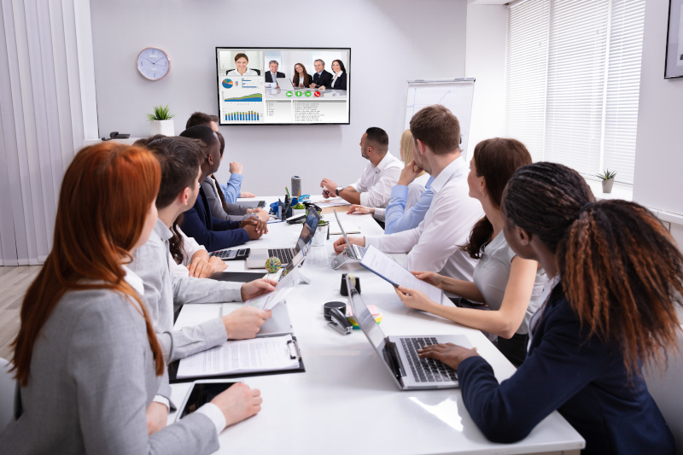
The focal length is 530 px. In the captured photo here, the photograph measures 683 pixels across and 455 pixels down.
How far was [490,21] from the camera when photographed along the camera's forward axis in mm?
6098

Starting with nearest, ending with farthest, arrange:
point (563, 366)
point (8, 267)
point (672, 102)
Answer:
point (563, 366) < point (672, 102) < point (8, 267)

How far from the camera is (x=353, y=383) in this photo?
1.29 m

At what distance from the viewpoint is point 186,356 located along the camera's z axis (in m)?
1.39

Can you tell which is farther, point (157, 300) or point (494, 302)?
point (494, 302)

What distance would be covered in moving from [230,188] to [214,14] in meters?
2.38

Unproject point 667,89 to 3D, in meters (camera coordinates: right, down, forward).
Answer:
(1.90, -0.81, 3.11)

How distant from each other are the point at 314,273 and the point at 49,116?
3.90 m

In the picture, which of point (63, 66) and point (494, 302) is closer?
point (494, 302)

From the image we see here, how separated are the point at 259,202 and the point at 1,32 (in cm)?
286

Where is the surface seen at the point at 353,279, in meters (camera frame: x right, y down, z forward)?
(0.04, 0.17, 1.71)

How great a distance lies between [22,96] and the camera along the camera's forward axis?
190 inches

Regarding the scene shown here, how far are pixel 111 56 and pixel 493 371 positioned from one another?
5.51 m

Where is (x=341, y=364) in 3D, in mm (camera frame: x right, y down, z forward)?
(1, 358, 1394)

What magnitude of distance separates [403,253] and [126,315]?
6.77 ft

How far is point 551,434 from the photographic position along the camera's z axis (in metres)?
1.08

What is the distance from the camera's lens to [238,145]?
19.4 feet

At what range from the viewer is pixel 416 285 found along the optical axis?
185cm

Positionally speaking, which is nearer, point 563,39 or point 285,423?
point 285,423

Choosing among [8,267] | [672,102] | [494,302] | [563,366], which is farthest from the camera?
[8,267]

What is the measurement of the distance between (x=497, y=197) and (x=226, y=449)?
1.26 m

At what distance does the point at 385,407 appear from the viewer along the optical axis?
1.18 metres

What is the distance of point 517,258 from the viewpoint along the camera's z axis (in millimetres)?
1608
